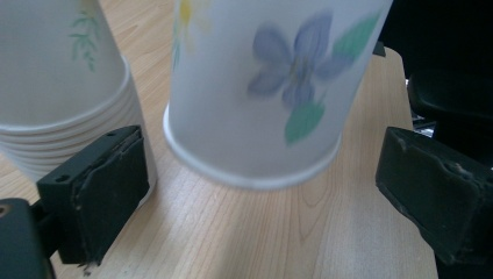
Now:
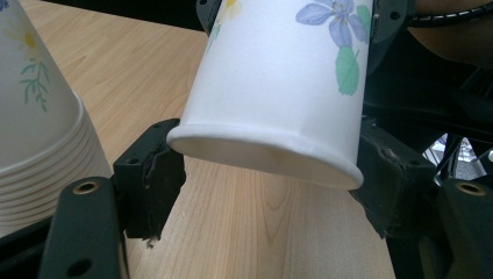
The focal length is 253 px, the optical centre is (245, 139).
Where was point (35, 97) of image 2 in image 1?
[83, 53]
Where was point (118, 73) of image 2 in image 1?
[166, 45]
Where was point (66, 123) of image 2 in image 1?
[111, 86]
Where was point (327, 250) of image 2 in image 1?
[364, 261]
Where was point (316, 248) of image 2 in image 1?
[353, 256]
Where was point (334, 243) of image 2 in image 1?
[373, 254]
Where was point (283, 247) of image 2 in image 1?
[316, 248]
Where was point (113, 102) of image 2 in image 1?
[158, 74]
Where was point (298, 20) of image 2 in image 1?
moved
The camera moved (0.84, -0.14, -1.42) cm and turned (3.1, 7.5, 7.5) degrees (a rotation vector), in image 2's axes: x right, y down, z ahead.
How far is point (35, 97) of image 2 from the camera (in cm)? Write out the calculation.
In image 1: (83, 53)
Lens distortion: small
Without the rotation = (83, 53) rotated by (-3.1, -7.5, -7.5) degrees = (25, 86)
Disparity in y = 86 − 97 = -11 px
Pixels from centre = 86 − 139 = -53 px
Depth = (focal length × move down − pixels from centre × move ahead) / disparity = (253 × (-0.14) − (-53) × (-1.42)) / (-11) = (-35.42 − 75.26) / (-11) = -110.68 / (-11) = 10.1 cm
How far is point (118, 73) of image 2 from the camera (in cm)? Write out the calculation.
In image 1: (166, 45)
Lens distortion: small
Without the rotation = (166, 45) rotated by (-3.1, -7.5, -7.5) degrees = (118, 69)
Disparity in y = 69 − 73 = -4 px, too small to triangulate
Depth ≈ 33.9 cm
